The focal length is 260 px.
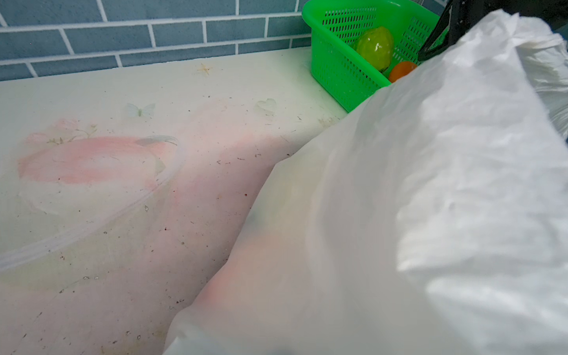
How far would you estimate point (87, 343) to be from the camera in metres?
0.212

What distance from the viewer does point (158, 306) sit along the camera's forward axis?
23.9 centimetres

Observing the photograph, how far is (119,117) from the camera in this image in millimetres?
383

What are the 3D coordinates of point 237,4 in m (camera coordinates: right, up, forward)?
(-0.085, 0.289, 0.524)

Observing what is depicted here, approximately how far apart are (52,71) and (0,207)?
10.24 inches

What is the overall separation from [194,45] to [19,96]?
27.6cm

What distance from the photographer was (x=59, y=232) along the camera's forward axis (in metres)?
0.269

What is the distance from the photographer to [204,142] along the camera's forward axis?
379 mm

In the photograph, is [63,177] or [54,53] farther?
[54,53]

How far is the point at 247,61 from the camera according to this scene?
0.520 meters

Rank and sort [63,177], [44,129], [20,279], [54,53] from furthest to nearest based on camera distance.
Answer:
[54,53]
[44,129]
[63,177]
[20,279]

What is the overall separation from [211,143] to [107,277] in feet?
0.658

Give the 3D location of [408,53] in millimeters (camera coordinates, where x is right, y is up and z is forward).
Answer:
(248, 225, 563)

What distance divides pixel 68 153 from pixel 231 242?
0.760 ft

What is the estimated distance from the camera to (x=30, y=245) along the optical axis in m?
0.256

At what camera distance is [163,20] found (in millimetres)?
481

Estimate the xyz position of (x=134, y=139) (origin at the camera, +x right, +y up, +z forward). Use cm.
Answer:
(-20.0, 4.5, 36.2)

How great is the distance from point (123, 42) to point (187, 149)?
247mm

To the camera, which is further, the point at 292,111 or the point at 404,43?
the point at 404,43

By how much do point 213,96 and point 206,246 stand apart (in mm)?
249

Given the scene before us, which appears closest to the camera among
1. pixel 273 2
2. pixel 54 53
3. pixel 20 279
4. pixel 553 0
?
pixel 20 279

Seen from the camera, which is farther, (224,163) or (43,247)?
(224,163)

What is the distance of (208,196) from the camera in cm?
32.5
